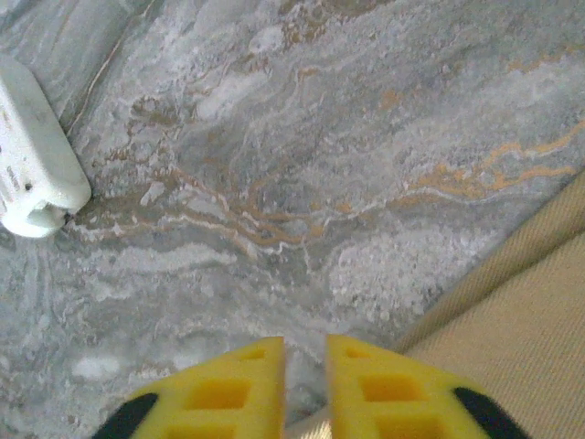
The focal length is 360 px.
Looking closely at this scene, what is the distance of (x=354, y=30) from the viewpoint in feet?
0.501

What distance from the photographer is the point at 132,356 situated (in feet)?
0.592

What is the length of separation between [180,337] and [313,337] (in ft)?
0.220

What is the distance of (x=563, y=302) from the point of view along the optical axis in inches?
4.66

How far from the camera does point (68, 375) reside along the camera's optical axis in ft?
0.635

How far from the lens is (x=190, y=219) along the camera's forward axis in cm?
17.4

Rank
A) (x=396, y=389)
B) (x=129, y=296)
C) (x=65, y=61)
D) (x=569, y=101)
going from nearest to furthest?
(x=396, y=389)
(x=569, y=101)
(x=129, y=296)
(x=65, y=61)

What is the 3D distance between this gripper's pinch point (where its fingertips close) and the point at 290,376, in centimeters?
6.8

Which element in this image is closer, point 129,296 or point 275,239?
point 275,239

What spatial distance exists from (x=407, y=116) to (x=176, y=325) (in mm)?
141

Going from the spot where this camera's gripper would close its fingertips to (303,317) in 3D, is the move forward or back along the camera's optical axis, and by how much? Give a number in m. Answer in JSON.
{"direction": "forward", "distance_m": 0.060}

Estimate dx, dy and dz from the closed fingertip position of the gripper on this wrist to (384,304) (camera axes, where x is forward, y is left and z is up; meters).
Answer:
(0.049, -0.033, 0.002)

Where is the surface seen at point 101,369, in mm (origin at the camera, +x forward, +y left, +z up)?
(186, 103, -78)

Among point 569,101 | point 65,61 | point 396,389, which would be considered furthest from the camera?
point 65,61

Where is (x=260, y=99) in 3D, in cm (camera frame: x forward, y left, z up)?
(16.5, 1.7, 5.6)

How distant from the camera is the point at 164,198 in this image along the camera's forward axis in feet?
0.589

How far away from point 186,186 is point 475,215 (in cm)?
12.9

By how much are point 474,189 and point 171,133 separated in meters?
0.142

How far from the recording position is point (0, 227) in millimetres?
218

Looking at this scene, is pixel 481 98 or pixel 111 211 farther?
pixel 111 211

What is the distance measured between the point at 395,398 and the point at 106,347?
16.8 cm

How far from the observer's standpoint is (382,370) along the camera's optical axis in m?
0.070

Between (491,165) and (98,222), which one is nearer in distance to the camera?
(491,165)

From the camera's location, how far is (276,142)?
162 millimetres

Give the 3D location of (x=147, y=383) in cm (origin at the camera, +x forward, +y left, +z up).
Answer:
(17.6, 7.4, -8.1)

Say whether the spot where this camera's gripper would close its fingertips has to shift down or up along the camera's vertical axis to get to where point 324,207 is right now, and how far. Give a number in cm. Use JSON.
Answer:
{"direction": "up", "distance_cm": 4.1}

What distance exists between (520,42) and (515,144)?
0.039 metres
